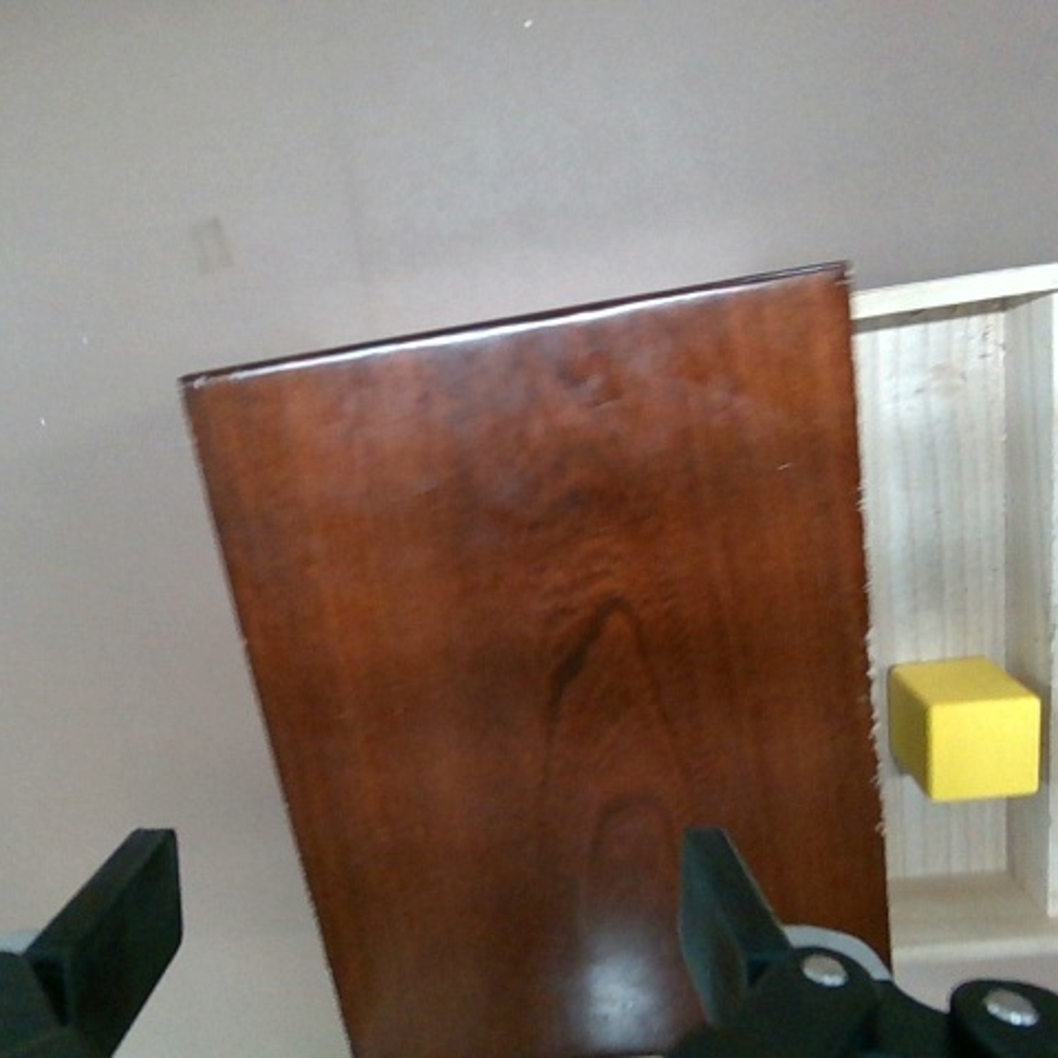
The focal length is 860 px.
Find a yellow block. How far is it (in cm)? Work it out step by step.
Position in the image: (966, 726)
Endpoints: (890, 734), (1040, 723)
Span in pixels = √((1040 - 890)² + (734 - 723)²) = 150 px
True span ≈ 7.2 cm
Depth = focal length × true span / span in pixels = 860 × 7.2 / 150 = 41.3 cm
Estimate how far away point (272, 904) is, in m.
0.649
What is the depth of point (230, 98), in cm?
50.2
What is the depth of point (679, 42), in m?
0.470
